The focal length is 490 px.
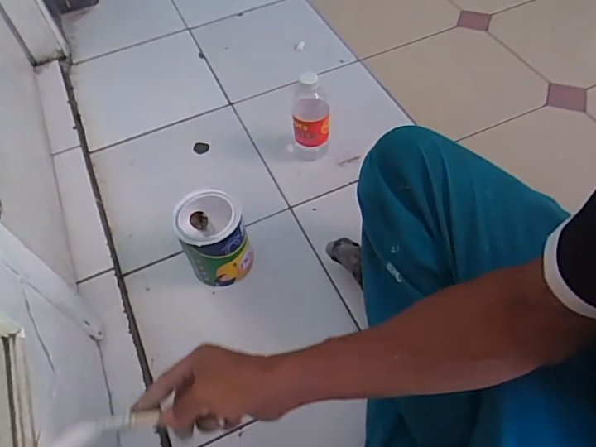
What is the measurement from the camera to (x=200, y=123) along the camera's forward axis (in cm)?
98.7

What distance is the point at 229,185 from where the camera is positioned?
90.3 centimetres

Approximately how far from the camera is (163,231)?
2.771ft

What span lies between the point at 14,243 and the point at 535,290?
0.53 m

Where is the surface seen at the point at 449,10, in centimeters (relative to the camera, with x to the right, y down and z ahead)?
(40.2, -56.4, 129.0)

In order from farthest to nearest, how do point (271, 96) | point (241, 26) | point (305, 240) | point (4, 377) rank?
1. point (241, 26)
2. point (271, 96)
3. point (305, 240)
4. point (4, 377)

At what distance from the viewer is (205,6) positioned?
1.39 metres

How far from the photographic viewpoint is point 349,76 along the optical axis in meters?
1.08

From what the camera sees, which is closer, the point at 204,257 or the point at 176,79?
the point at 204,257

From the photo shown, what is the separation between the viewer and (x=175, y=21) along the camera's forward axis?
133.7 cm

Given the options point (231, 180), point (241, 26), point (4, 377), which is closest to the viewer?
point (4, 377)

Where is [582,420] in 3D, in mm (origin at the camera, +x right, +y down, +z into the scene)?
(276, 191, 474)

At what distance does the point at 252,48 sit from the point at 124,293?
658 millimetres

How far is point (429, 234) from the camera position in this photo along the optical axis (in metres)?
0.56

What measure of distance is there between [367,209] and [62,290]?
0.39 m

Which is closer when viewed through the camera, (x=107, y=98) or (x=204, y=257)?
(x=204, y=257)

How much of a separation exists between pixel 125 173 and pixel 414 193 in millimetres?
576

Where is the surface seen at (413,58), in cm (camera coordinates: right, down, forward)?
(26.1, -37.3, 110.3)

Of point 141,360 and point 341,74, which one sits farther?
point 341,74

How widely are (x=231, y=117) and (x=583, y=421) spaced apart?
0.78m

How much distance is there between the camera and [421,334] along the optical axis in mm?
431

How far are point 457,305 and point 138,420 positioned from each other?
314 millimetres

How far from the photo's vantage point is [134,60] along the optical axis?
1124 millimetres
